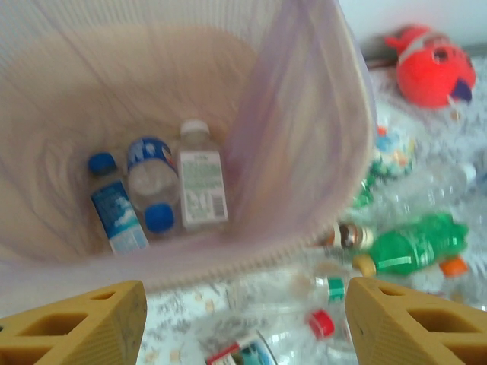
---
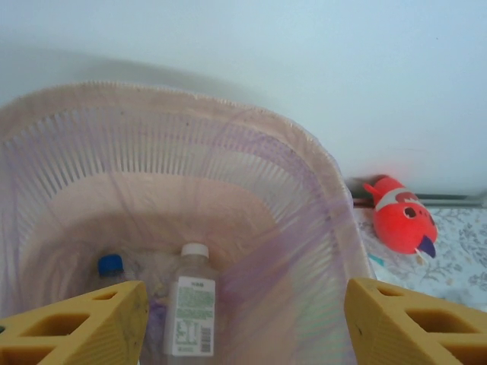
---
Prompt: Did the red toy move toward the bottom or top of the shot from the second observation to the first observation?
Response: top

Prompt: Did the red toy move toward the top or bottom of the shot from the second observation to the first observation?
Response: top

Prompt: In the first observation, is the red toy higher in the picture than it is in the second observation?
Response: yes

